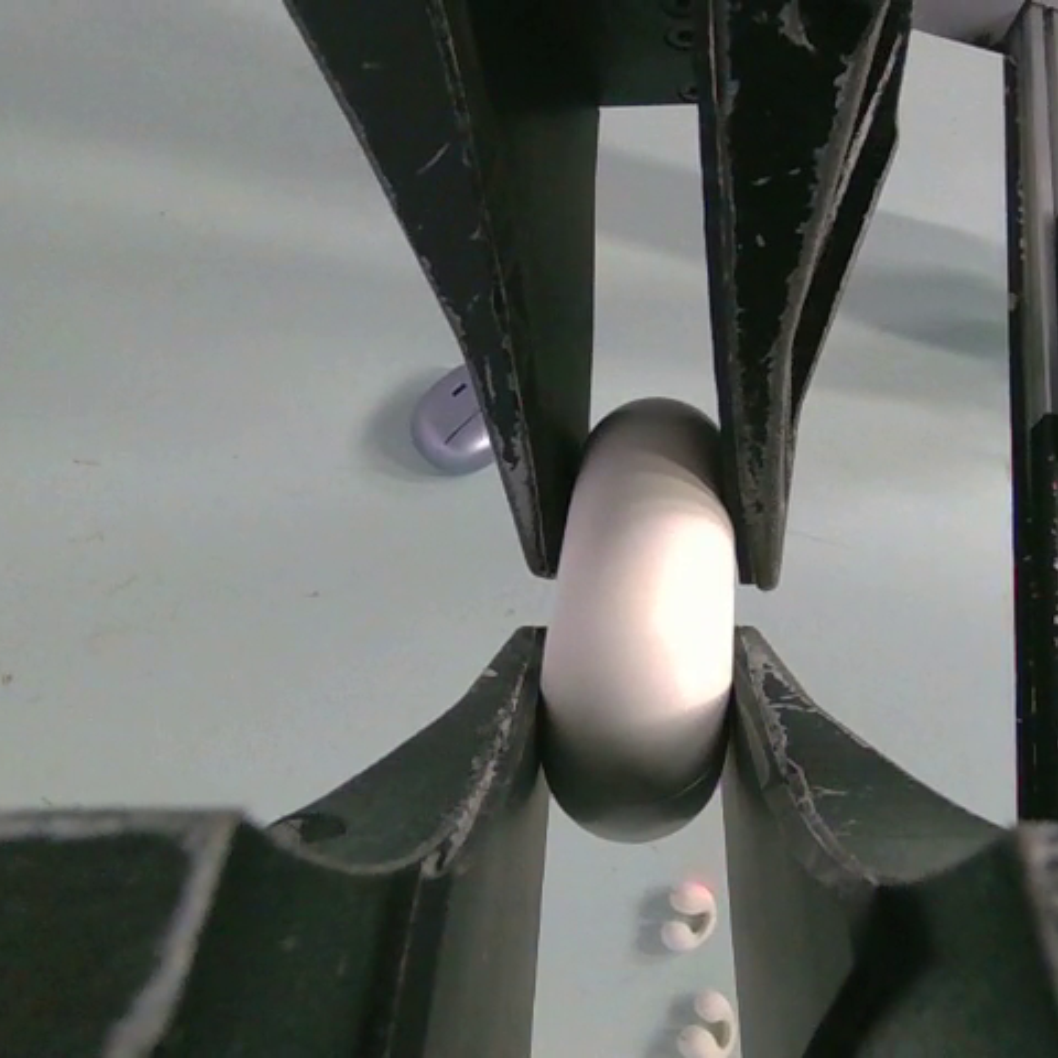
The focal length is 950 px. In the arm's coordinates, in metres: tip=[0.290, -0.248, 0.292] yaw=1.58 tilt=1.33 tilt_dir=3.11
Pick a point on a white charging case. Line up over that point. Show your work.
White charging case: pixel (644, 563)
Spot straight below the gripper: (644, 651)
Error right in the image ~ -0.005 m
Error up in the image ~ 0.000 m
Image right, in the arm's axes = (cos(yaw), sin(yaw)) = (cos(1.58), sin(1.58)) = (-0.009, 1.000)
Image up, in the arm's axes = (-sin(yaw), cos(yaw)) = (-1.000, -0.009)
Move = error right * image right + error up * image up = -0.005 * (-0.009, 1.000) + 0.000 * (-1.000, -0.009) = (0.000, -0.005) m
Target = tip + move = (0.290, -0.248) + (0.000, -0.005) = (0.290, -0.253) m
Length of the move = sqrt(0.000**2 + (-0.005)**2) = 0.005 m
Already lined up (within 0.02 m)? 0.005 < 0.02, so yes
